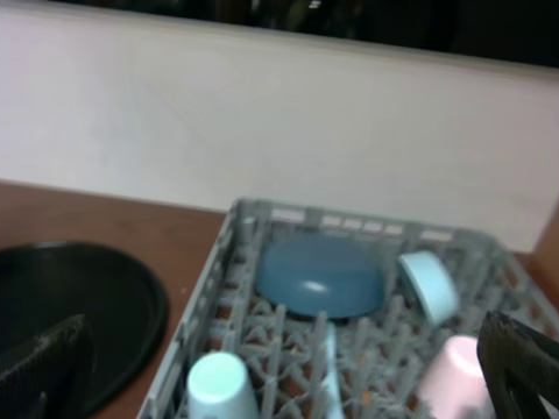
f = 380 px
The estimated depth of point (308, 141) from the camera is 76.0 centimetres.
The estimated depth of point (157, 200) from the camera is 85.4 centimetres.
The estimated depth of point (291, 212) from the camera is 72.7 centimetres.
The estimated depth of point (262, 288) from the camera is 53.5 centimetres.
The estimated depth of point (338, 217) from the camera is 70.4 centimetres.
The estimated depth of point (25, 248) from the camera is 63.3 centimetres.
